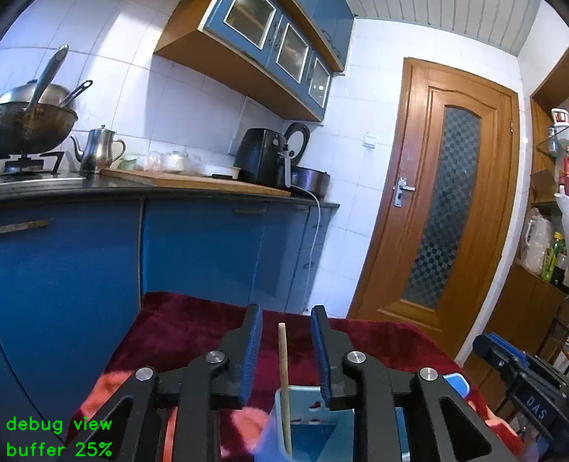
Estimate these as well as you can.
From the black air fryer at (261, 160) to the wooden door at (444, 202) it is 106 cm.
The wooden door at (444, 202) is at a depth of 118 cm.
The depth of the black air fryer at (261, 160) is 106 cm.
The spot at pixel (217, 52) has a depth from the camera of 71 cm.
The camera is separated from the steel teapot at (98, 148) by 57 cm.
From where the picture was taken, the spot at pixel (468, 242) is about 112 cm away.
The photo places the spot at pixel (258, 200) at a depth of 77 cm.
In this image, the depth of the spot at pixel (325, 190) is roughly 143 cm.
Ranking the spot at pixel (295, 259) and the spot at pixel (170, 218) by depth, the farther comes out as the spot at pixel (295, 259).
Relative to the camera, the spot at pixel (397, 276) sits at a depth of 133 cm.
